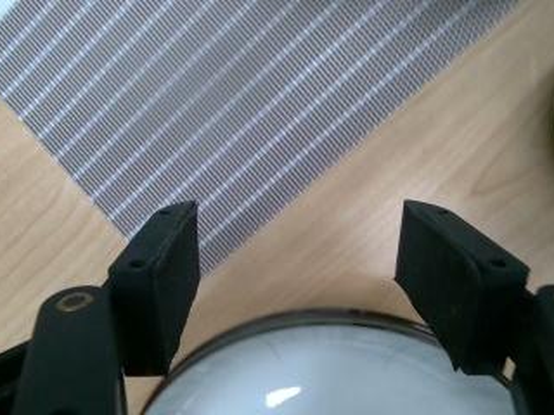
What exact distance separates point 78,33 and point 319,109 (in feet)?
0.38

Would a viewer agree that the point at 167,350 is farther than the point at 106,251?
No

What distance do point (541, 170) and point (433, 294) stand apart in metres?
0.11

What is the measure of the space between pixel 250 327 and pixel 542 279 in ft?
0.43

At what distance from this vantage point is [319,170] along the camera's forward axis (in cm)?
16.8

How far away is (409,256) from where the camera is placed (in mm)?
103

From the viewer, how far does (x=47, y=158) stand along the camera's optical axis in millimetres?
175

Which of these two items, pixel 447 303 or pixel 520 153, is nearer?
pixel 447 303

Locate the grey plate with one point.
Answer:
(329, 367)

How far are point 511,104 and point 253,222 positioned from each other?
0.12 metres

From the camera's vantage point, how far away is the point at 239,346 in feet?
0.45

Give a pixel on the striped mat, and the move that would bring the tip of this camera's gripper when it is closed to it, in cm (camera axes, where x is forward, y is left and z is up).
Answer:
[227,95], offset (5.3, 2.8, 5.8)

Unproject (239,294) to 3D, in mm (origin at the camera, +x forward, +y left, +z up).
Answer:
(177, 18, -41)

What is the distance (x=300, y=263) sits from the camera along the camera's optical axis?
174 millimetres

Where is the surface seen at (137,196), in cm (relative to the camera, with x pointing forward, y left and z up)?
(17.5, 6.6, 0.5)

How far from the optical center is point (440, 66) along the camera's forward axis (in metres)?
0.16

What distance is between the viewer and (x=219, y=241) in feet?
0.57

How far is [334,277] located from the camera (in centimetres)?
17.4

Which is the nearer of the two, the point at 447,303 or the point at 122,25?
the point at 447,303
